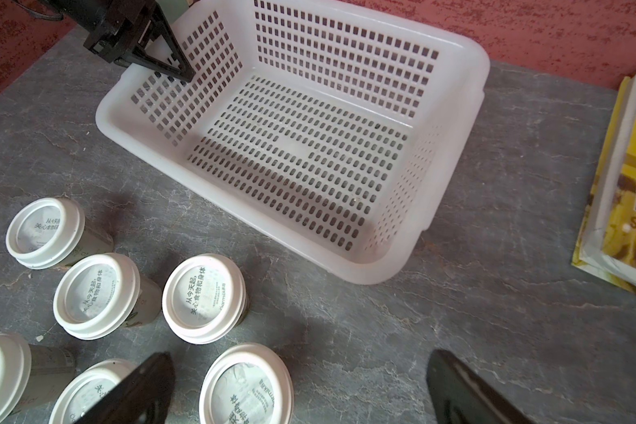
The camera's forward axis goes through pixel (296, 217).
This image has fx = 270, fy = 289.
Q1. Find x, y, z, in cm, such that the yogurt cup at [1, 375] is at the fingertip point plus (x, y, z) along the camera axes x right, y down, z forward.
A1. (-24.3, 7.5, 12.9)

